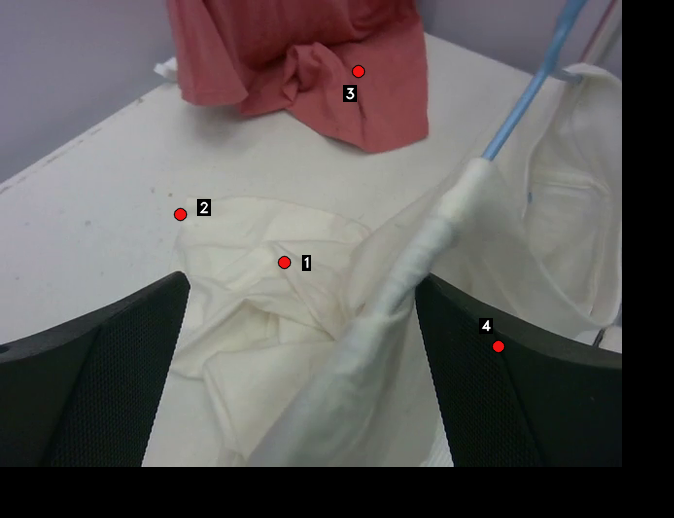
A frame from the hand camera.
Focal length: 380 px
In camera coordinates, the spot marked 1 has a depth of 44 centimetres.
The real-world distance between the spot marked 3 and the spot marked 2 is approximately 36 centimetres.
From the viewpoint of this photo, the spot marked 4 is 8 centimetres away.
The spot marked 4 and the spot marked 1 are 37 centimetres apart.
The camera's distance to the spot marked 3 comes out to 60 centimetres.
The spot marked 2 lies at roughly 49 centimetres from the camera.
